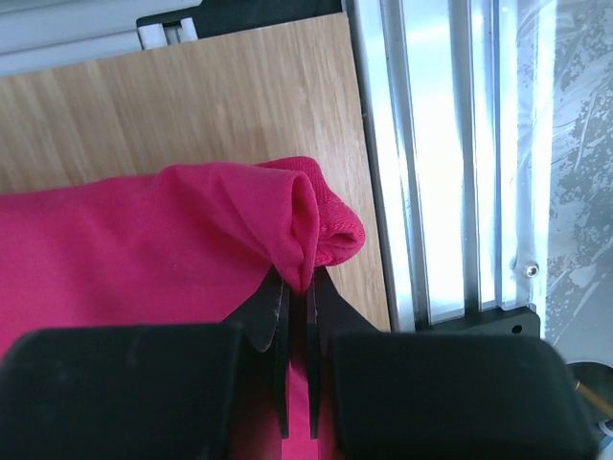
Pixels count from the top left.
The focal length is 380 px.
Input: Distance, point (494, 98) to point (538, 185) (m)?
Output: 0.051 metres
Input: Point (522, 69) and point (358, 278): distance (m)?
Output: 0.122 metres
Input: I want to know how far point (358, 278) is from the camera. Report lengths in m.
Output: 0.192 metres
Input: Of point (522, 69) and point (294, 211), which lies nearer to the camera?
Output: Point (294, 211)
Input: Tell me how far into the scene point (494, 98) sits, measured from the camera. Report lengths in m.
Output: 0.170 metres
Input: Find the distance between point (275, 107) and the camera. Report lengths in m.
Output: 0.162 metres
